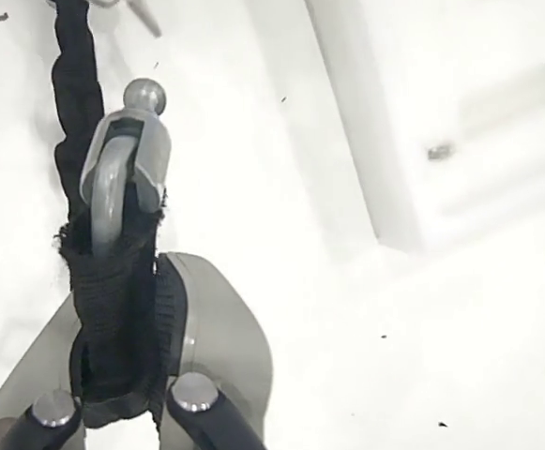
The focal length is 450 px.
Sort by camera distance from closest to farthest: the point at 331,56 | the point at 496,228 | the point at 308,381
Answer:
1. the point at 331,56
2. the point at 308,381
3. the point at 496,228

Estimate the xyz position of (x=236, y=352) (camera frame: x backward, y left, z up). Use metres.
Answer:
(-0.099, 0.008, -0.028)

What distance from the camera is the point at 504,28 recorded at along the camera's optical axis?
1.007ft

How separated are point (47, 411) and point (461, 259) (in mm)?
328

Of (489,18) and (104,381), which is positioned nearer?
(104,381)

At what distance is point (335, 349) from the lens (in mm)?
332

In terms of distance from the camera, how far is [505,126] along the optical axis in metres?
0.316

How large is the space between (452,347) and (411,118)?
0.175 meters

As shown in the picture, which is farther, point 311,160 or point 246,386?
point 311,160

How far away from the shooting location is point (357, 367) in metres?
0.340

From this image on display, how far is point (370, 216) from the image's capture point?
0.323 metres

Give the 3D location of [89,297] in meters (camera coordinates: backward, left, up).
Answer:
(-0.095, 0.041, -0.016)

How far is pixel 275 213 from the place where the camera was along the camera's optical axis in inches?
11.98

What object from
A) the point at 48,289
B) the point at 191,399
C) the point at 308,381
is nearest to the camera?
the point at 191,399

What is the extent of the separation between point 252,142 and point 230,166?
2.0 cm

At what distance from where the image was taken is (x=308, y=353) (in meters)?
0.326

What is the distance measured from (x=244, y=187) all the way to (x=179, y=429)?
0.225 meters

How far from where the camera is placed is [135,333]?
103 mm

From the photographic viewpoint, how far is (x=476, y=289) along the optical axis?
362 mm

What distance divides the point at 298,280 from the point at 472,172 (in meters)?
0.120

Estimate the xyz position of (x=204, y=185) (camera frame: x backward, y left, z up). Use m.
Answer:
(-0.286, 0.043, 0.025)

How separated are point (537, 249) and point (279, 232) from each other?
0.636ft

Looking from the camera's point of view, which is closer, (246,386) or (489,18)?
(246,386)
